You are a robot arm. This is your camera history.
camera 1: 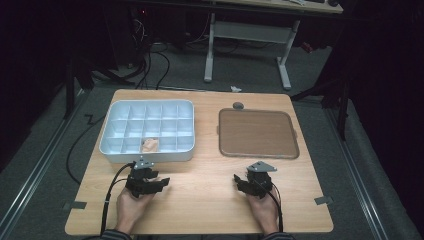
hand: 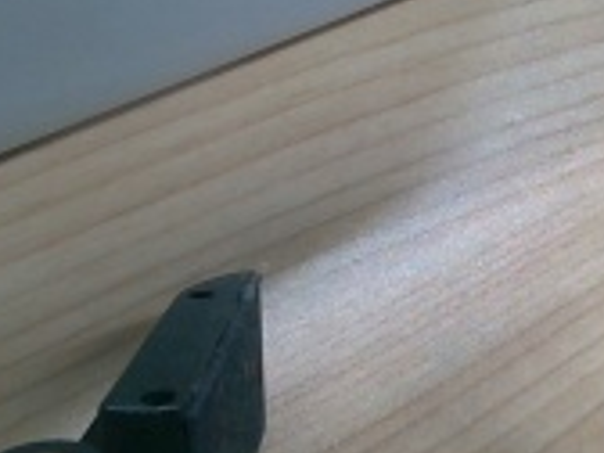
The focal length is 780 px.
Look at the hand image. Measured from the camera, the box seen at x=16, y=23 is 0.104 metres away.
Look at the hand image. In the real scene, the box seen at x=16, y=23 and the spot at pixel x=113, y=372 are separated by 0.048 metres, point to point.
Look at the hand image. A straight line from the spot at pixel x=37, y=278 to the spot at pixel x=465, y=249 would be 0.068 metres long.
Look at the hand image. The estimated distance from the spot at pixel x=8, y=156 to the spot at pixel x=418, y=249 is 0.068 metres.
